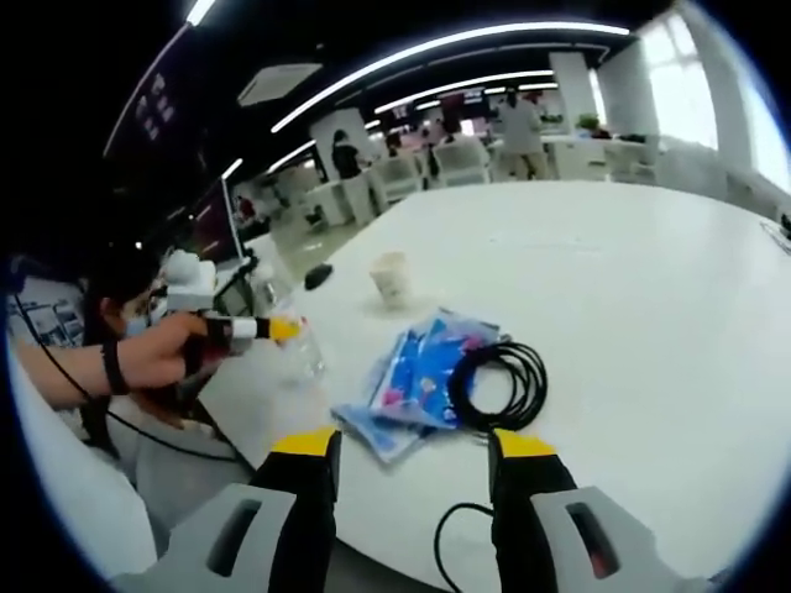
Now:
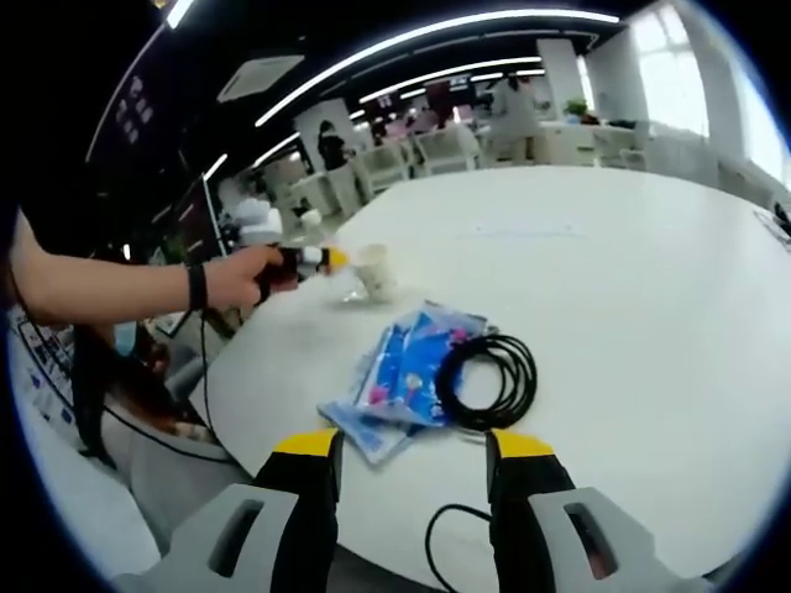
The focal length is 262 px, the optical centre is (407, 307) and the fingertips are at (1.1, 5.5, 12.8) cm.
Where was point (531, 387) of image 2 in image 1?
[542, 393]
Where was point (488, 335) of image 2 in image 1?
[501, 343]
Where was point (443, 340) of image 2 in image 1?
[456, 346]
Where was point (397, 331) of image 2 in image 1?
[412, 337]
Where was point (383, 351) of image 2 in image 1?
[398, 355]
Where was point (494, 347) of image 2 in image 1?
[506, 355]
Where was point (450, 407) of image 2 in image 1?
[462, 410]
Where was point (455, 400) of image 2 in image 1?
[468, 404]
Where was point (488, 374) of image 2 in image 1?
[500, 380]
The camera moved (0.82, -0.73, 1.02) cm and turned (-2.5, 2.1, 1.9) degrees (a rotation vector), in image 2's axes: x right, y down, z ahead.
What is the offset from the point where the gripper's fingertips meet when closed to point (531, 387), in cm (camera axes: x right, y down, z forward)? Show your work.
In image 1: (542, 393)
Lens distortion: too large to triangulate
Depth by eye ≈ 22.9 cm
Right of the camera ≈ 12.2 cm
Down from the camera ≈ 7.9 cm
From the fingertips = (right, down, depth) - fingertips = (12.2, 7.9, 22.9) - (1.1, 5.5, 12.8) = (11.1, 2.4, 10.1) cm
If I closed now, would that point be between the fingertips? no
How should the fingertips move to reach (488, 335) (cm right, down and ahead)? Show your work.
In image 1: (501, 343)
Lens distortion: small
With the camera's turn undone = (501, 343) rotated by (2.5, -2.1, -1.9) degrees = (491, 328)
Shift in y = 328 - 335 = -7 px, too small to triangulate
Depth by eye ≈ 28.7 cm
Right of the camera ≈ 9.2 cm
Down from the camera ≈ 3.2 cm
From the fingertips = (right, down, depth) - fingertips = (9.2, 3.2, 28.7) - (1.1, 5.5, 12.8) = (8.1, -2.3, 15.9) cm
If I closed now, would that point be between the fingertips? no
